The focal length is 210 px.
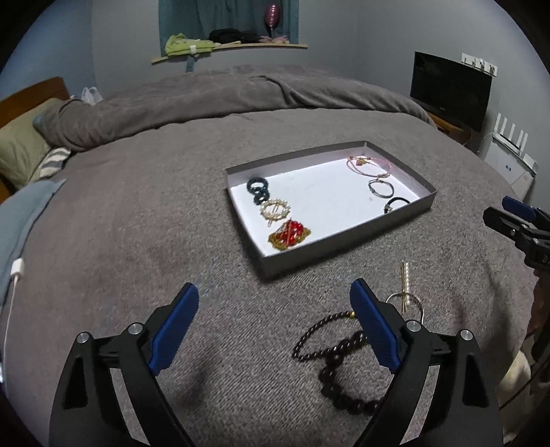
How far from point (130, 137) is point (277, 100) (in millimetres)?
553

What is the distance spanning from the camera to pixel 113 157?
1.563ft

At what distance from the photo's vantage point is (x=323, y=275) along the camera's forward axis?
212 millimetres

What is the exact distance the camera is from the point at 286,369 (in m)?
0.144

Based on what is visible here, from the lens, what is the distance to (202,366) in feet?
0.469

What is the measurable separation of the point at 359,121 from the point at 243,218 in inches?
21.82

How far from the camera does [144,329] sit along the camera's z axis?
0.067m

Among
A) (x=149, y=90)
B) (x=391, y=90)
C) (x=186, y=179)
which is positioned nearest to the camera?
(x=186, y=179)

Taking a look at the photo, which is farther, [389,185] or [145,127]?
[145,127]

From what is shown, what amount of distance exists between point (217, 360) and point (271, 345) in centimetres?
4.9

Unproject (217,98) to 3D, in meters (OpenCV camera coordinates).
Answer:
(-0.199, -0.449, 0.620)

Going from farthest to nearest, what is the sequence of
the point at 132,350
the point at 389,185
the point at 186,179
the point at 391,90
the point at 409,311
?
the point at 391,90 → the point at 186,179 → the point at 389,185 → the point at 409,311 → the point at 132,350

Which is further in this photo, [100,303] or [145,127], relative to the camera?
[145,127]

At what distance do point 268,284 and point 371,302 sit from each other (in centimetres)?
13.5

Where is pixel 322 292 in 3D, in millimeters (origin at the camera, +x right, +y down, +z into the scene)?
(47, 64, 198)

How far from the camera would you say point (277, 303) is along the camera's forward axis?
0.631ft

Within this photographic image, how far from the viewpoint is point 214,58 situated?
1554mm

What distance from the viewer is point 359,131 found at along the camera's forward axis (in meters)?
0.521

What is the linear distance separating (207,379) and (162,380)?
0.044m

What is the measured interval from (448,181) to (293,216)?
37.4cm

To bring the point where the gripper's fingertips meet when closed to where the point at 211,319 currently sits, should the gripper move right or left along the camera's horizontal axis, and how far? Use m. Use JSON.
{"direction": "left", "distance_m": 0.060}

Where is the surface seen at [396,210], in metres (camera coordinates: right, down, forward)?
(0.149, -0.021, 0.229)

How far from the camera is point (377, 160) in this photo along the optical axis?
37.1cm

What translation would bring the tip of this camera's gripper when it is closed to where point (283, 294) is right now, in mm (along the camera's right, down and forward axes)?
(9, 31, 70)

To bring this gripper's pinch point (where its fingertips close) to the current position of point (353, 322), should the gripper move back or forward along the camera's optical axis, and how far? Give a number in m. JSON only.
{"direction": "forward", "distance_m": 0.043}

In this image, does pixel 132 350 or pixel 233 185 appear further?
pixel 233 185

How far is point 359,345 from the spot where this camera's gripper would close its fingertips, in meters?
0.104
